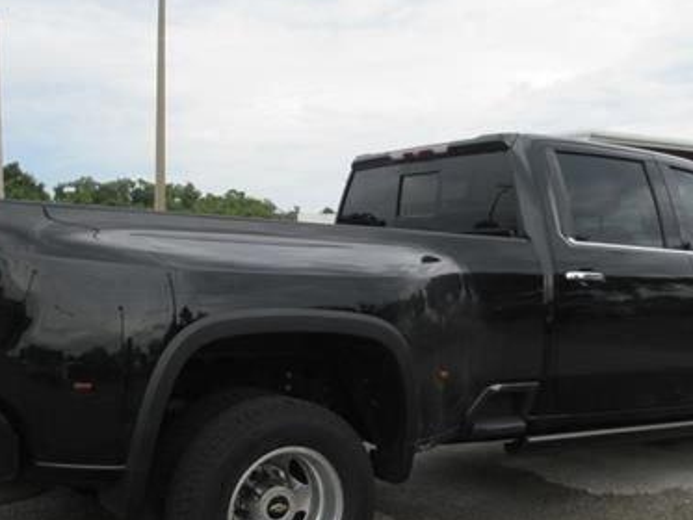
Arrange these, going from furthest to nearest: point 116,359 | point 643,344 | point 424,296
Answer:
point 643,344
point 424,296
point 116,359

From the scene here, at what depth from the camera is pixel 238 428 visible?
9.93 feet

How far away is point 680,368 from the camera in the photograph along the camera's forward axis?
14.7 ft

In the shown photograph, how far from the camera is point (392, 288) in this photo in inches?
135

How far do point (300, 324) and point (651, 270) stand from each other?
2064 millimetres

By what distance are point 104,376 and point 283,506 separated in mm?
853

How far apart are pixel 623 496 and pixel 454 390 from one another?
1692 mm

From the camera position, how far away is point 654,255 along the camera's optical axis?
4390mm

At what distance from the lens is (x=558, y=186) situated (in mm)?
4194

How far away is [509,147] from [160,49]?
1146cm

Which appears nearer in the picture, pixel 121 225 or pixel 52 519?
pixel 121 225

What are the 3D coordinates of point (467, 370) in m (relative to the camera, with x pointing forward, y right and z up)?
(3.73, 0.51, -0.47)

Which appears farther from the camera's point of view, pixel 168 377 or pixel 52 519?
pixel 52 519

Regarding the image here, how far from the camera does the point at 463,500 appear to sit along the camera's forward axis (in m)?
4.71

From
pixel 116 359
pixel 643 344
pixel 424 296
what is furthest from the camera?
pixel 643 344

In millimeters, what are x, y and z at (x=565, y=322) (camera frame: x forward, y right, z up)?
(4012, 1002, -285)

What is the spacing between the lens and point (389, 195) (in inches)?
193

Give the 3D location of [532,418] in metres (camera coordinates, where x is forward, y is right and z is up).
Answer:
(4.00, 0.85, -0.72)

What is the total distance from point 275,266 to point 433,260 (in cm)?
77

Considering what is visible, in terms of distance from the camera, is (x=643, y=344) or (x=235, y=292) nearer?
(x=235, y=292)

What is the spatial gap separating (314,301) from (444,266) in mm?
696

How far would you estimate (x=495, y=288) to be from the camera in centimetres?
380

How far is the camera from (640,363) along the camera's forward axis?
4302 mm
